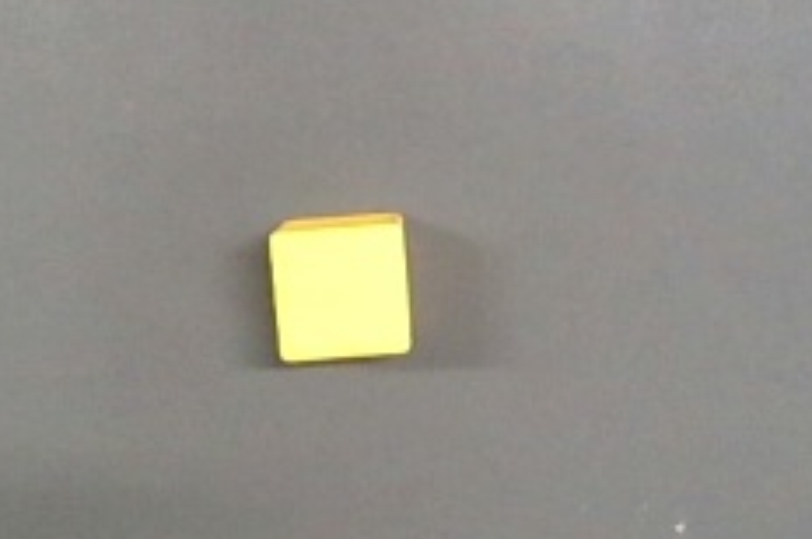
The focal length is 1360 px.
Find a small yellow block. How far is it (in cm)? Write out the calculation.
Position in the image: (337, 267)
Endpoints: (335, 220), (347, 359)
Apparent size = sqrt((347 - 335)^2 + (359 - 220)^2) = 140 px
Physical size ≈ 5.3 cm
Distance from the camera = focal length * physical size / apparent size = 1360 * 5.3 / 140 = 51.5 cm
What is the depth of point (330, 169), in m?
0.56
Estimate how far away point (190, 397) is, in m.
0.57
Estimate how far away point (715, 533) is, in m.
0.57
